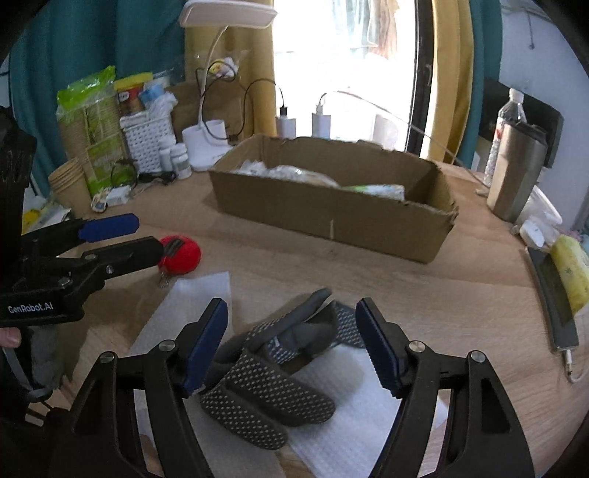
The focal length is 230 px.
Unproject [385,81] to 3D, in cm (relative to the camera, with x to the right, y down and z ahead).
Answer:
(67.5, -113.9, 122.6)

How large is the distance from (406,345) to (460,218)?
0.917ft

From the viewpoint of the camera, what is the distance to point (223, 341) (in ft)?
0.51

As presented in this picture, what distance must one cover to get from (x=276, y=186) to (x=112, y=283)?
0.702 ft

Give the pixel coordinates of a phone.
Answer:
(552, 294)

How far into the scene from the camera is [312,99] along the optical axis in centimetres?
167.5

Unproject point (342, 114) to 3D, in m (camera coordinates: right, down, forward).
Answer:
(0.438, -1.074, 1.696)

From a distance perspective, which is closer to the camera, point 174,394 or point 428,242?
point 174,394

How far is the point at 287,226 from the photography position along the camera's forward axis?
9.78 inches

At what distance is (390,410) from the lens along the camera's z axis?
10.5 cm

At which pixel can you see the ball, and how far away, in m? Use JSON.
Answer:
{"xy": [180, 254], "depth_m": 0.196}

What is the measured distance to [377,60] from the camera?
112.5 cm

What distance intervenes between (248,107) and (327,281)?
426 millimetres

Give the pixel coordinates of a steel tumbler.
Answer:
(515, 177)

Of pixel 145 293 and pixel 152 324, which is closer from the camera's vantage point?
pixel 152 324

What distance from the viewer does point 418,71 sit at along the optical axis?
0.77 m

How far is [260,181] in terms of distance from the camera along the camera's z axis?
21.0 cm

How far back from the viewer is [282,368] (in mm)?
129

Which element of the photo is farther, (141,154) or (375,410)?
(141,154)

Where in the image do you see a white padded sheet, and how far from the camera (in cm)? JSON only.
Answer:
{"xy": [368, 416], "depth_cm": 10.5}

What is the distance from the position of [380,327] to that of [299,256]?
141 mm
